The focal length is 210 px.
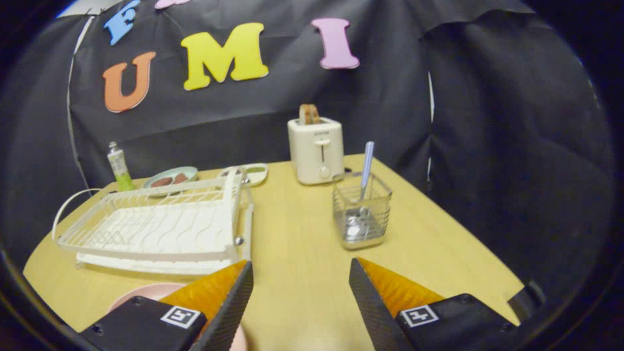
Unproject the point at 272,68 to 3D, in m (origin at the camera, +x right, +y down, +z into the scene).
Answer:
(-0.148, -0.477, 0.716)

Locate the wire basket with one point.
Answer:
(362, 211)

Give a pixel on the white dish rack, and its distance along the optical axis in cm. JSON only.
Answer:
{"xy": [159, 230], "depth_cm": 35.3}

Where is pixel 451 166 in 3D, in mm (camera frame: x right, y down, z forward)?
(624, -51, 802)

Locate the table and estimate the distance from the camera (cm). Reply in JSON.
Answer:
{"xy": [297, 247], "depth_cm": 33.6}

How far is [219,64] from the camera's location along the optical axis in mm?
669

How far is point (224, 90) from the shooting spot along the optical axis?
714 mm

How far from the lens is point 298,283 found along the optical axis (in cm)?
25.4

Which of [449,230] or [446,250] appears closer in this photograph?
[446,250]

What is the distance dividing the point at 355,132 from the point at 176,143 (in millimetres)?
755

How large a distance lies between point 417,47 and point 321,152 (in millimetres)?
822

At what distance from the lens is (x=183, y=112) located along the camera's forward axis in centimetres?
70.9

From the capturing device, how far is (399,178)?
0.575 metres

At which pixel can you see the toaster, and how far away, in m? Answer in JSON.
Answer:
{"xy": [315, 149], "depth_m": 0.517}

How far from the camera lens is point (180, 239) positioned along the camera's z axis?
1.100 feet

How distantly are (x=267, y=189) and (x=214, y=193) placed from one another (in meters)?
0.144

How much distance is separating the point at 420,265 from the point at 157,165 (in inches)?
39.62

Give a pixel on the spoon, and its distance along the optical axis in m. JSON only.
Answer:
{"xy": [365, 178], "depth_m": 0.346}

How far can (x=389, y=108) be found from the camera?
836 mm

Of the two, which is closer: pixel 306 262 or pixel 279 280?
pixel 279 280

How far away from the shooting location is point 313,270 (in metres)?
0.279

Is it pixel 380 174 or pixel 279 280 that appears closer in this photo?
pixel 279 280
